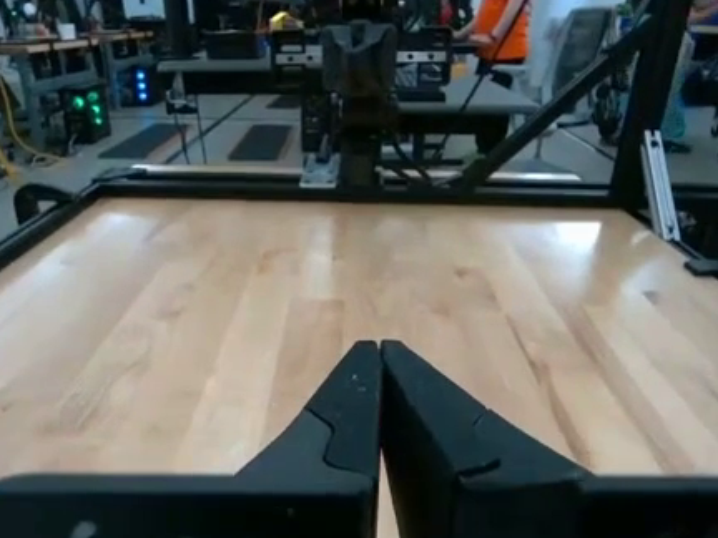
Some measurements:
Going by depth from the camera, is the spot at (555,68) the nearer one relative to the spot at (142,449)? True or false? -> False
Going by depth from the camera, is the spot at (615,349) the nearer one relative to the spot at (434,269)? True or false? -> True
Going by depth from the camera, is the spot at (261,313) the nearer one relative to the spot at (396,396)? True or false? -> False
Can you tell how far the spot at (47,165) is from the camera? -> 157.6 inches
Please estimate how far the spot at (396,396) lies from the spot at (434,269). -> 18.9 inches
